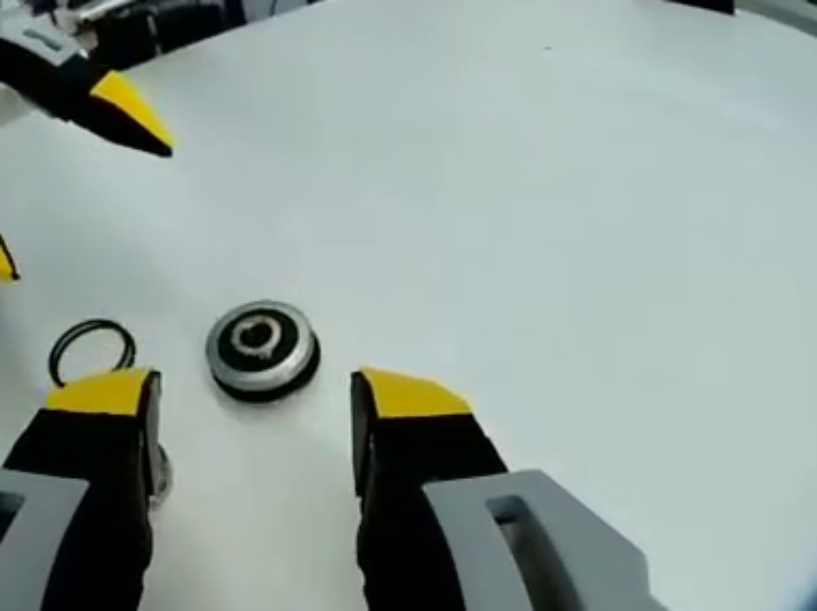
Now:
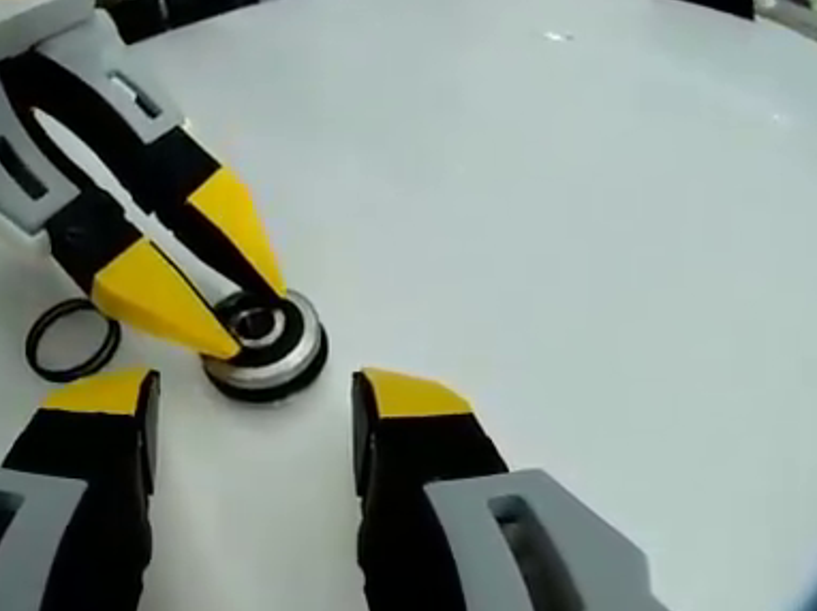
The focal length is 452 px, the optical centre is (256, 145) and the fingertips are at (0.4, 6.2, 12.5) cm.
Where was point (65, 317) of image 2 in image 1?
[85, 335]
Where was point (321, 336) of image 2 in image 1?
[314, 343]
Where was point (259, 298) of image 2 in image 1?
[258, 309]
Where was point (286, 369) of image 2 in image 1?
[284, 371]
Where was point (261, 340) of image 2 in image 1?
[261, 347]
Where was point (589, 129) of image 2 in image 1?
[567, 137]
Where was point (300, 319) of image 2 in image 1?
[294, 327]
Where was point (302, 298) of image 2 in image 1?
[295, 309]
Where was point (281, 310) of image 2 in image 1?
[276, 320]
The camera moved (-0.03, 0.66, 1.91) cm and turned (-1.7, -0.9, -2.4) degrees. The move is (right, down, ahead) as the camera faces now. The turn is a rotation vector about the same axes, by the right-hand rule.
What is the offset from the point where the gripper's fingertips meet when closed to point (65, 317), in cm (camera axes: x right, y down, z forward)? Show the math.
Match in image 1: (85, 335)
Lens distortion: too large to triangulate
Depth ≈ 18.3 cm
Right of the camera ≈ -8.7 cm
Down from the camera ≈ 7.8 cm
From the fingertips = (right, down, depth) - fingertips = (-8.7, 7.8, 18.3) - (0.4, 6.2, 12.5) = (-9.1, 1.6, 5.8) cm
Between the fingers? no
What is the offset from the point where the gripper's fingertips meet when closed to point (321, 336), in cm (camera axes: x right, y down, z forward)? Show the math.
Match in image 1: (314, 343)
Lens distortion: small
With the camera's turn undone = (314, 343) rotated by (1.7, 0.9, 2.4) degrees = (312, 330)
Parallax in x = 312 - 321 = -9 px, too small to triangulate
Depth ≈ 14.1 cm
Right of the camera ≈ 2.2 cm
Down from the camera ≈ 6.4 cm
From the fingertips = (right, down, depth) - fingertips = (2.2, 6.4, 14.1) - (0.4, 6.2, 12.5) = (1.8, 0.2, 1.6) cm
Between the fingers? no
